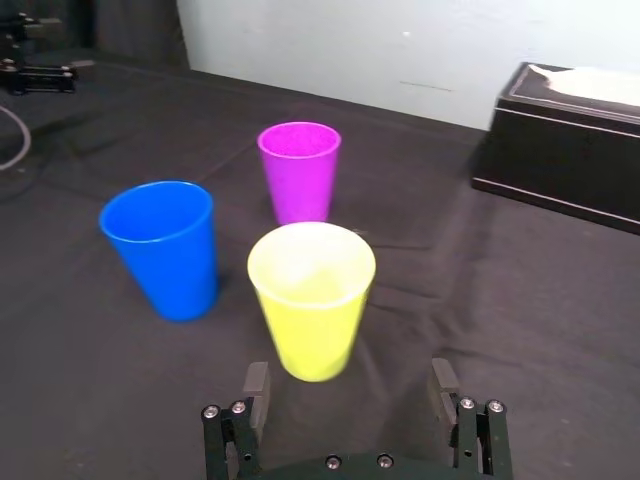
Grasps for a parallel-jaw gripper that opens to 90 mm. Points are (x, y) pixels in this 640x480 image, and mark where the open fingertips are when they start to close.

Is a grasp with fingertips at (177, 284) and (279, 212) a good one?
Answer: No

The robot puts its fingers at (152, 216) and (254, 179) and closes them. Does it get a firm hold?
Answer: No

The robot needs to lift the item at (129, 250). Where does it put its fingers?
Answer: [[99, 266], [233, 227]]

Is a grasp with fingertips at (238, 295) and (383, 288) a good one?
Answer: Yes

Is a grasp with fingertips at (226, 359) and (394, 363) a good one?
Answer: No

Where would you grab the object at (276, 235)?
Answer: [[236, 299], [387, 295]]

